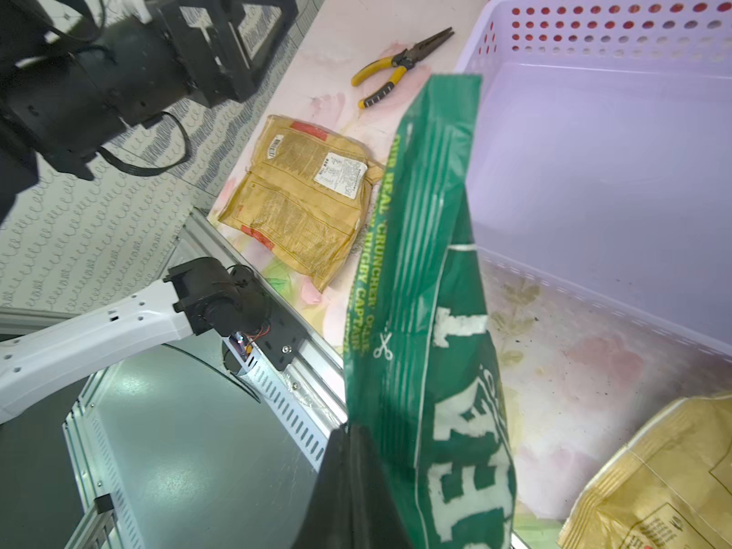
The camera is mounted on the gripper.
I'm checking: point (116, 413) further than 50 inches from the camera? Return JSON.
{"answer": false}
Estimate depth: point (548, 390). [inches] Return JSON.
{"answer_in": 12.7}
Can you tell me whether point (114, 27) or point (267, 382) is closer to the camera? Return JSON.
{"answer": "point (114, 27)"}
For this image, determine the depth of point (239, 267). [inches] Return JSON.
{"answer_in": 20.8}
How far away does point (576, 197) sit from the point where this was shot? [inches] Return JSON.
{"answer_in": 13.5}
